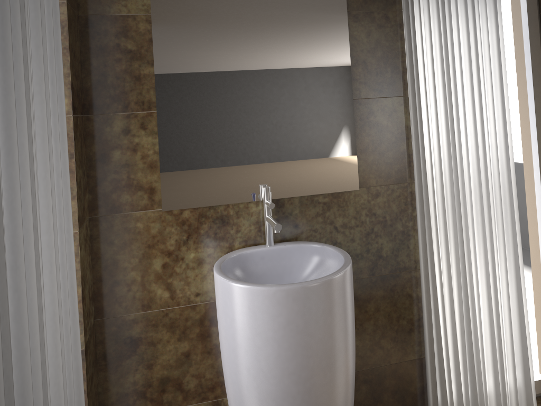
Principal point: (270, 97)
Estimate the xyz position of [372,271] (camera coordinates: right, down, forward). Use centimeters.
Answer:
(41, 70, 183)

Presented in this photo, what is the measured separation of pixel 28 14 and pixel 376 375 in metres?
1.81

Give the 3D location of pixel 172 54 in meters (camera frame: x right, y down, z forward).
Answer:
(-0.36, -0.16, 1.68)

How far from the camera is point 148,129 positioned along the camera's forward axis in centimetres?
166

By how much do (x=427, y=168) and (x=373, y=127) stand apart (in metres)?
0.29

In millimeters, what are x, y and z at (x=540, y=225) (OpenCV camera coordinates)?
(1280, 606, 2163)

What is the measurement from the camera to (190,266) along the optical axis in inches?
65.9

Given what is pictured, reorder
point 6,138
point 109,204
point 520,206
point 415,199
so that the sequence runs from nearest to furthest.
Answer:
point 6,138, point 109,204, point 415,199, point 520,206

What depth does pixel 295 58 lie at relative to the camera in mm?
1787

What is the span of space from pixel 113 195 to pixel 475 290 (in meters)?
1.51

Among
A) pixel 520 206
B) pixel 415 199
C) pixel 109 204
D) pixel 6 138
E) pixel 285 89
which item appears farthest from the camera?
pixel 520 206

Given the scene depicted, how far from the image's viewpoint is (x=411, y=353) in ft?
6.09

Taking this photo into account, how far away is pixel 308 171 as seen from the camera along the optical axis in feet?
5.84

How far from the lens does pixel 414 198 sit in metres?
1.89

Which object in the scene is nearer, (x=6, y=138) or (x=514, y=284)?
(x=6, y=138)

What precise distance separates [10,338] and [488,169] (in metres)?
1.84

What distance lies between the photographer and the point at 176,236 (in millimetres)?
1666

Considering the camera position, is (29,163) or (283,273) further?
(283,273)

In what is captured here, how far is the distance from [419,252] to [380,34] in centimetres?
91

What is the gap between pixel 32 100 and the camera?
82 centimetres

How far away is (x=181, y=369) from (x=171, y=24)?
4.12 feet

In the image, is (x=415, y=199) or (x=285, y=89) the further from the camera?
(x=415, y=199)

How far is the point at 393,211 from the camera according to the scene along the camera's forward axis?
6.12 feet
